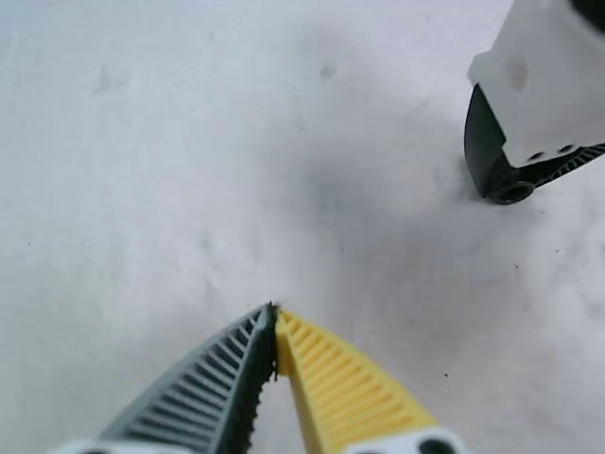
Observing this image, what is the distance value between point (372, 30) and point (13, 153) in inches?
9.27

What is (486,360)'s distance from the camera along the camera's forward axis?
0.168 meters

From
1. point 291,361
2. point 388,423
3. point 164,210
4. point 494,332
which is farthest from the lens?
point 164,210

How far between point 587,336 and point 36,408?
0.747 feet

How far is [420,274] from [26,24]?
352 millimetres

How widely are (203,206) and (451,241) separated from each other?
124mm

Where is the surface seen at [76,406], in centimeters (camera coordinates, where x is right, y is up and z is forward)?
(-9.6, -7.4, 17.9)

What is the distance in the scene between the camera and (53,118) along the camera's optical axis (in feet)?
0.888

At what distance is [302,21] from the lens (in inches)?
11.34

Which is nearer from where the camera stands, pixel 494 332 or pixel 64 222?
pixel 494 332

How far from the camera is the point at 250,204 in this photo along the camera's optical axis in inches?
8.63

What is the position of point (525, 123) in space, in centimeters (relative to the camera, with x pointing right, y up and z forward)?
(6.7, 3.2, 13.0)

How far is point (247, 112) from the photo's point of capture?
9.95 inches

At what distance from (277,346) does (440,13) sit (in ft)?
0.824

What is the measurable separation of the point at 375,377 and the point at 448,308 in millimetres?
98

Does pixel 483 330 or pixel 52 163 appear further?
pixel 52 163

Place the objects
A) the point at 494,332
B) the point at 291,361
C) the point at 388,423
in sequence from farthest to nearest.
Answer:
the point at 494,332
the point at 291,361
the point at 388,423

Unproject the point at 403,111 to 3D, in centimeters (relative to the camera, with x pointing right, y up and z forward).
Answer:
(5.5, 6.5, 23.7)

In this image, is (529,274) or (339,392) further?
(529,274)

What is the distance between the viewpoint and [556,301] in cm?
17.6

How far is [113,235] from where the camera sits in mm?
220

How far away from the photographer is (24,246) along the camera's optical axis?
22.3cm

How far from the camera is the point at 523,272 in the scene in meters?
0.183
